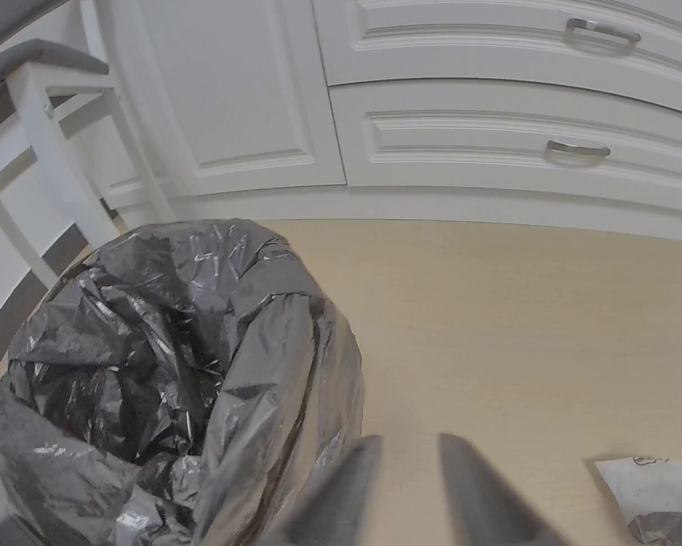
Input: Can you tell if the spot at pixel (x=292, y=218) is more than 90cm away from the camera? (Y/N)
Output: N
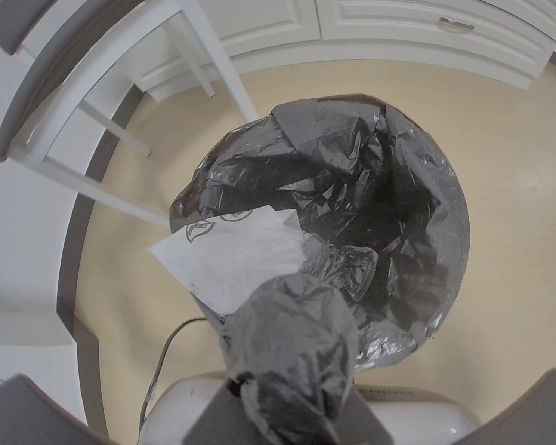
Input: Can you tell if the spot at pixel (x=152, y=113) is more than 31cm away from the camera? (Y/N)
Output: Y
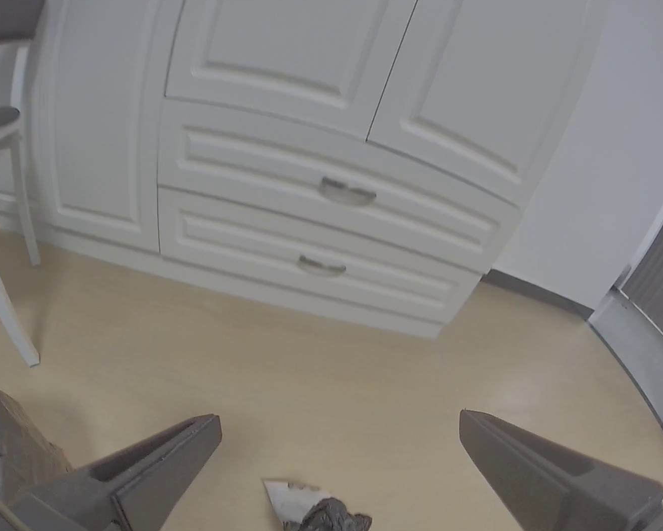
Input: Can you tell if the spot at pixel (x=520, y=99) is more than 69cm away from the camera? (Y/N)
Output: N
